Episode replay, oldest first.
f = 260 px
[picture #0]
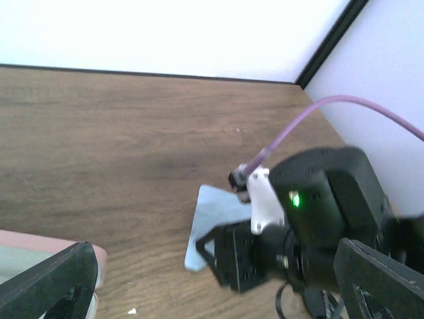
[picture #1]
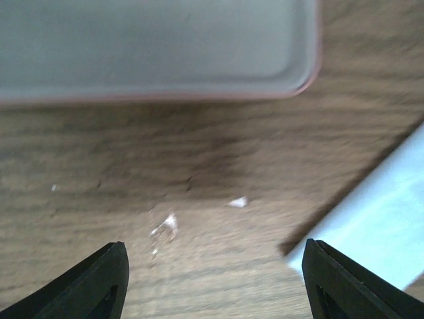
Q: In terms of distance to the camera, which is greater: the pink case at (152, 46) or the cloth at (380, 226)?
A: cloth
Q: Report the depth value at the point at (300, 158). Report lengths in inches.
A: 5.5
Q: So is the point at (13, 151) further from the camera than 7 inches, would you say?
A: no
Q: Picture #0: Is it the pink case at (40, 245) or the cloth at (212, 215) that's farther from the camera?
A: cloth
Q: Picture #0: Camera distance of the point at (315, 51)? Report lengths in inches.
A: 29.3
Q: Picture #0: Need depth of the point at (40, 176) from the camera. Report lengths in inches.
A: 13.6
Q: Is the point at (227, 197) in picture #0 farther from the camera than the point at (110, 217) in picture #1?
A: yes
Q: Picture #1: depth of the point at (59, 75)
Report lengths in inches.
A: 4.9
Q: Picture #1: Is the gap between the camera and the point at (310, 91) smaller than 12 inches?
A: yes
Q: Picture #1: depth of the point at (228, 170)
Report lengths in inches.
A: 5.4
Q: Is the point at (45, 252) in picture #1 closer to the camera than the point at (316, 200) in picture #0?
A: yes
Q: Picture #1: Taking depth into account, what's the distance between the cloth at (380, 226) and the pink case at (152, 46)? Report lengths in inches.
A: 6.2
